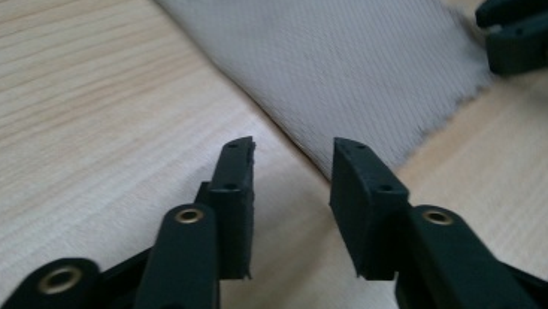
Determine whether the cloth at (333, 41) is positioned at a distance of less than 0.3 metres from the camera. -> yes
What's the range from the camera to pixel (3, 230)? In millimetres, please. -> Maybe 96 millimetres.
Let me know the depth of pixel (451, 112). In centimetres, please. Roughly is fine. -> Close to 14 centimetres.
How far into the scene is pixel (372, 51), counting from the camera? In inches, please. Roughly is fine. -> It's roughly 6 inches from the lens.
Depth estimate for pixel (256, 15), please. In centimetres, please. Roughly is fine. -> The camera is 16 centimetres from pixel (256, 15).
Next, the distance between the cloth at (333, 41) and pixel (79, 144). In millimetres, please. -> About 118 millimetres.
